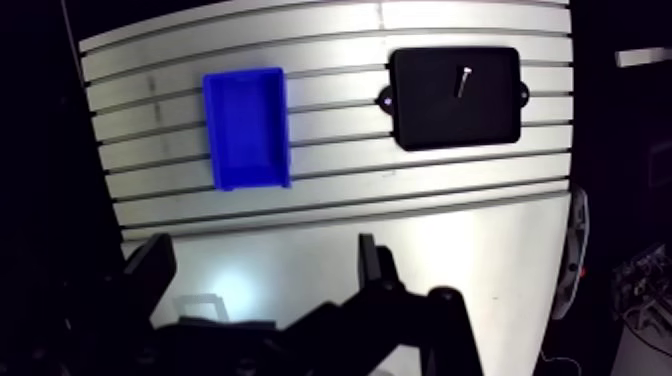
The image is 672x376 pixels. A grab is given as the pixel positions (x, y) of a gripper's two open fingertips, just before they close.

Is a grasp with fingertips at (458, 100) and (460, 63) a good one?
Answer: Yes

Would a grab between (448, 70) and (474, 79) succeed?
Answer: Yes

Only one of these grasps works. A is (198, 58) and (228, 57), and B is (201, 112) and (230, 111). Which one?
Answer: B

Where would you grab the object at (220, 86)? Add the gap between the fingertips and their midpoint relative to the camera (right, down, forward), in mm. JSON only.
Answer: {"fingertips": [[196, 128], [236, 112]], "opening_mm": 61, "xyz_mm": [-155, -104, 493]}

